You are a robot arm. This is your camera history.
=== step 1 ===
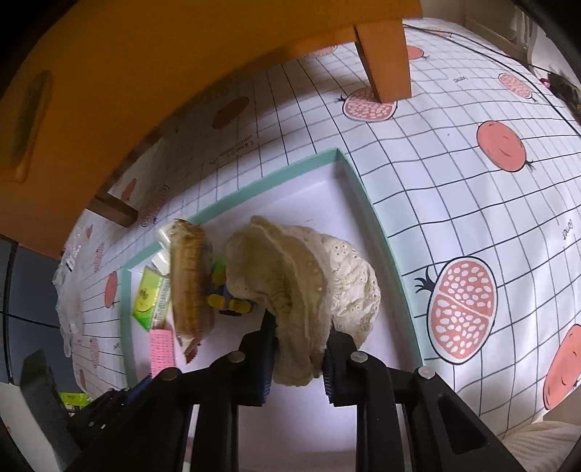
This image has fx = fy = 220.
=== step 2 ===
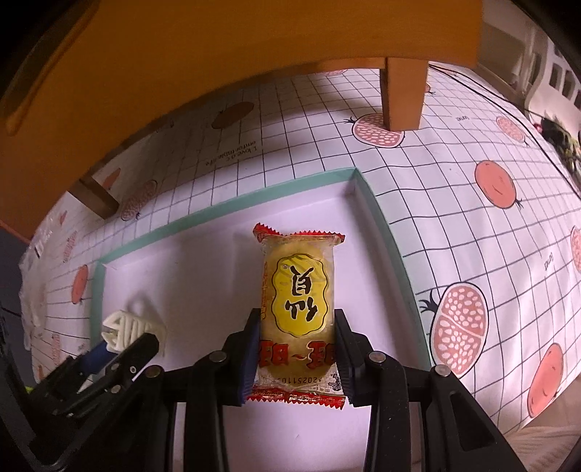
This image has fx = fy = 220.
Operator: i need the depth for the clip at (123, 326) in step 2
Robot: about 0.132 meters
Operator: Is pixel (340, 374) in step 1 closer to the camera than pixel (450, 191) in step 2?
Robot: yep
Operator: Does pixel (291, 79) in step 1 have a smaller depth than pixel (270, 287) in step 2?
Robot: nope
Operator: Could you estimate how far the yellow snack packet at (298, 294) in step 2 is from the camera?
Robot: about 0.109 meters
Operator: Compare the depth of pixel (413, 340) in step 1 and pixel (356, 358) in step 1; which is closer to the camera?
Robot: pixel (356, 358) in step 1
